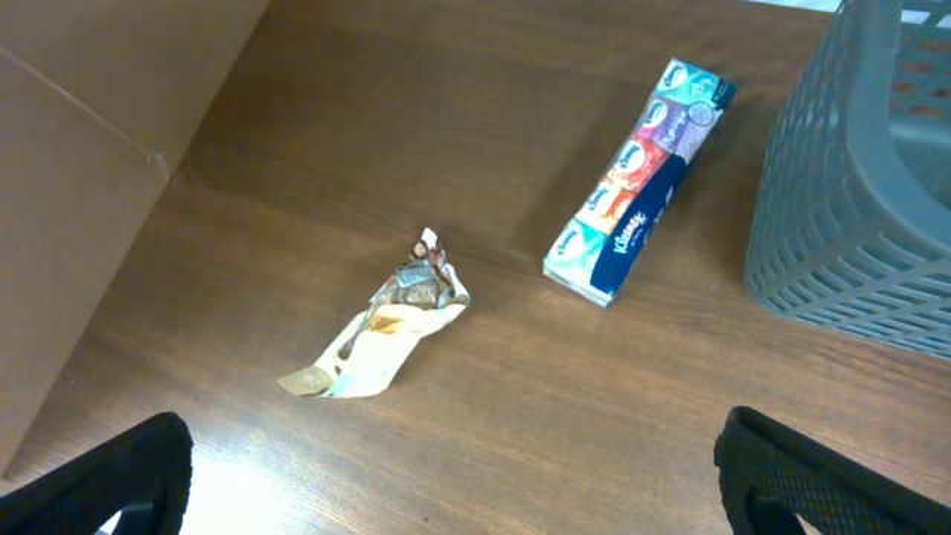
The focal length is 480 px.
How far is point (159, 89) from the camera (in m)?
0.574
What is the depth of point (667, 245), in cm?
50.5
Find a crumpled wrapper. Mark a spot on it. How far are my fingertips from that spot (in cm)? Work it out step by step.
Where the fingertips would meet: pixel (472, 439), depth ≈ 9.5 cm
Crumpled wrapper: pixel (384, 335), depth ≈ 45.4 cm
Forward = object depth − fingertip depth = 45.4 − 9.5 = 35.9 cm
Right of the fingertips ≈ -8.6 cm
Down from the fingertips ≈ 2.8 cm
Total distance = √(forward² + right² + down²) = √(35.9² + (-8.6)² + 2.8²) = 37.0 cm
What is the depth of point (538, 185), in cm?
54.7
